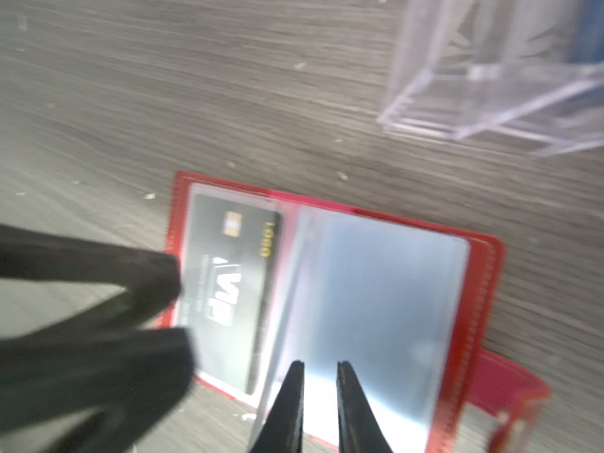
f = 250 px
Would moving the gripper 4.3 centimetres in its pointing direction leave it still before the blank sleeve page at (383, 298)?

No

gripper has to go right for the blank sleeve page at (383, 298)?

Yes

